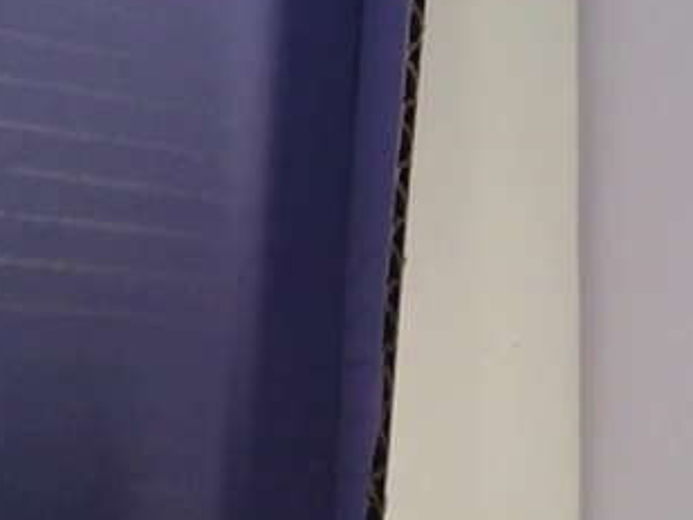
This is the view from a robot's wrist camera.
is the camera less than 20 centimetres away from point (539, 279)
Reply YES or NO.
NO.

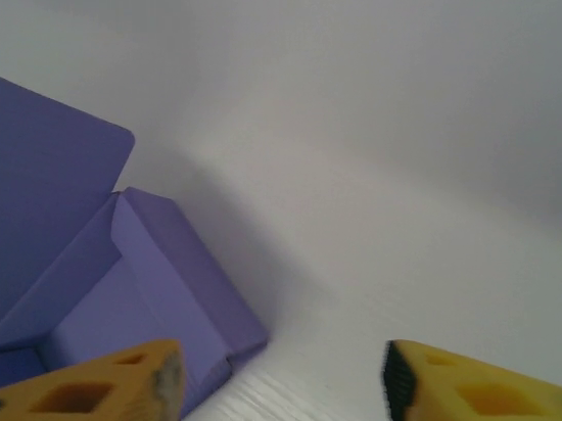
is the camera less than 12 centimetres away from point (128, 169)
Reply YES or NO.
NO.

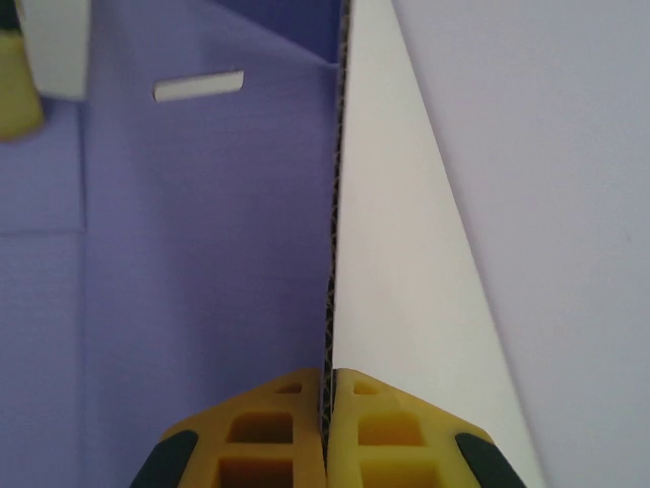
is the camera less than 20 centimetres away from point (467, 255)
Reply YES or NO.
NO.

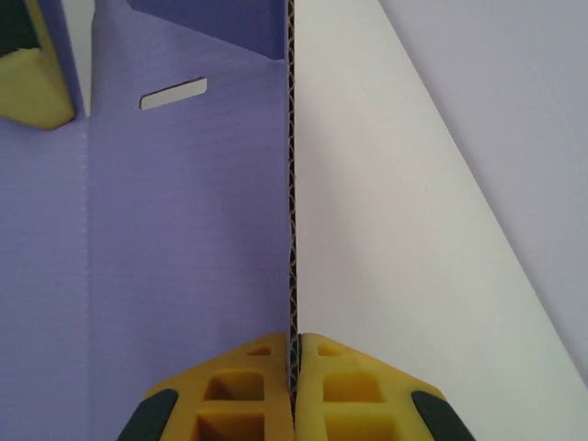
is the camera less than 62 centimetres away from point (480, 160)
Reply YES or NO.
YES.

